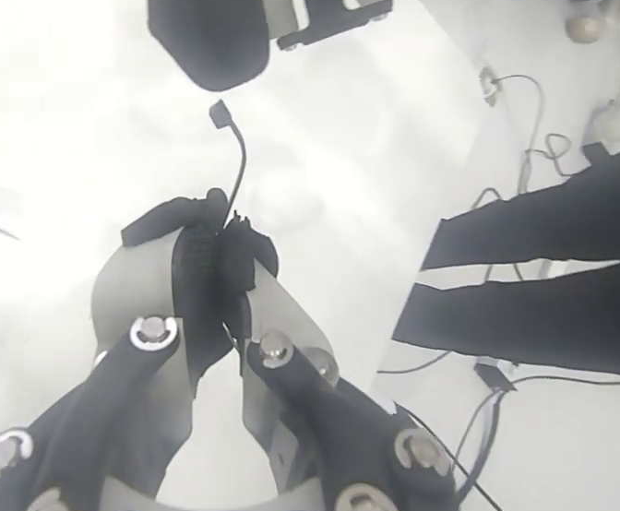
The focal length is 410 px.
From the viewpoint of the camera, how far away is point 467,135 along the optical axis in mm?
490

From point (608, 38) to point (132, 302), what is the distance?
2887mm

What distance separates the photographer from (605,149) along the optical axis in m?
2.18

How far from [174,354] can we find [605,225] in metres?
0.78

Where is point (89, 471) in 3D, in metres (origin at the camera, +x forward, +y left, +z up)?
(0.060, 0.035, -0.034)

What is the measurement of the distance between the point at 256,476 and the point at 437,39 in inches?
18.30

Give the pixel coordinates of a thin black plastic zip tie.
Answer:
(221,114)

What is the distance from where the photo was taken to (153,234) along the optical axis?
0.346 ft

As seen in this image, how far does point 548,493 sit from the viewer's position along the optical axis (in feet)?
5.21

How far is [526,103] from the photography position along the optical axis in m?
1.88

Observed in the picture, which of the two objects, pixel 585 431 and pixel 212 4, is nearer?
pixel 212 4

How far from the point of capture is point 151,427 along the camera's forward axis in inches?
3.14

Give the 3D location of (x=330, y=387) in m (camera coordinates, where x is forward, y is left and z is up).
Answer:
(0.088, -0.003, -0.027)

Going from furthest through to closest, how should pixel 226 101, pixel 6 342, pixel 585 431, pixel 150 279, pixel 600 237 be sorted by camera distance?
pixel 585 431 → pixel 600 237 → pixel 226 101 → pixel 6 342 → pixel 150 279

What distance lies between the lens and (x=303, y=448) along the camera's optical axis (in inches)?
3.13

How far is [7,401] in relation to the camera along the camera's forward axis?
0.686ft

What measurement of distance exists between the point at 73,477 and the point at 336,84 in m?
0.38

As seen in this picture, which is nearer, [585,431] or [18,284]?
[18,284]
